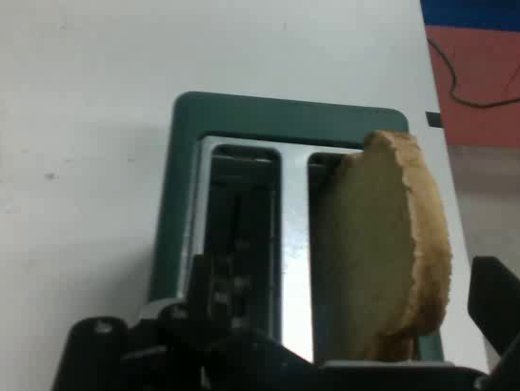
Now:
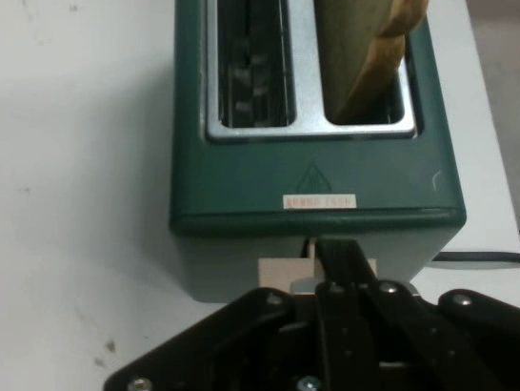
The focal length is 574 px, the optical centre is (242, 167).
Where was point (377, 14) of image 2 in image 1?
[383, 309]
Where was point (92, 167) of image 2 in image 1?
[34, 371]
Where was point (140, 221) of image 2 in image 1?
out of view
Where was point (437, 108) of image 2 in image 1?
out of view
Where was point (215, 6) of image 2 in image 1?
[199, 253]
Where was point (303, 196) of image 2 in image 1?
out of view
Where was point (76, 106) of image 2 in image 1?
[30, 291]
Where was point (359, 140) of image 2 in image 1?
out of view
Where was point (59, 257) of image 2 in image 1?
out of view
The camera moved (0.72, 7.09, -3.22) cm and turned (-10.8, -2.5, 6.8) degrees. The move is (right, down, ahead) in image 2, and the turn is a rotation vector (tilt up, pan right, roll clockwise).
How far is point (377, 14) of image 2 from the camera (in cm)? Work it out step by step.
Match in image 1: (383, 309)
Lens distortion: small
Without the rotation = (383, 309) rotated by (10.8, 2.5, -6.8) degrees = (415, 181)
Shift in y = 181 - 14 = 167 px
Pixels from centre = 181 - 167 = 14 px
Depth = (focal length * move down - pixels from centre * move ahead) / shift = (574 * 7.09 - 14 * (-3.22)) / 167 = (4069.66 - (-45.08)) / 167 = 4114.74 / 167 = 24.6 cm
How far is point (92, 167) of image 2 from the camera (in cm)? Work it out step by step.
Match in image 1: (34, 371)
Lens distortion: small
Without the rotation = (34, 371) rotated by (10.8, 2.5, -6.8) degrees = (89, 274)
Shift in y = 274 - 167 = 107 px
Pixels from centre = 274 - 167 = 107 px
Depth = (focal length * move down - pixels from centre * move ahead) / shift = (574 * 7.09 - 107 * (-3.22)) / 107 = (4069.66 - (-344.54)) / 107 = 4414.2 / 107 = 41.3 cm
